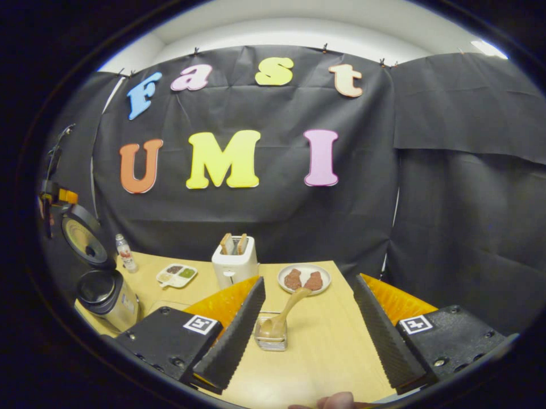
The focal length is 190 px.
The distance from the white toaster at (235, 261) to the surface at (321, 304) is 33 centimeters.
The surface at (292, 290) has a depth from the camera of 58 centimeters.
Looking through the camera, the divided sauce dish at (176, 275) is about 66 centimeters away.
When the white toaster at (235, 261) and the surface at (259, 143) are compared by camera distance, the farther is the surface at (259, 143).
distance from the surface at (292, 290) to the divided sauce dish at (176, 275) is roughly 49 centimeters
